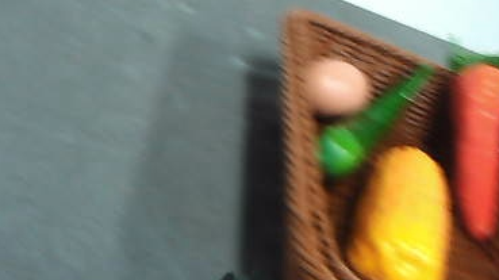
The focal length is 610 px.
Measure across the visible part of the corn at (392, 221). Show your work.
Real size ≈ 5.1 cm
Endpoints: (357, 217), (451, 229)
Size in the image = √((451 − 357)² + (229 − 217)²) = 95 px
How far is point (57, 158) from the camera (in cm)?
32.3
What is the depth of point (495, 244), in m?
0.40
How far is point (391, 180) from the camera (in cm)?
33.9
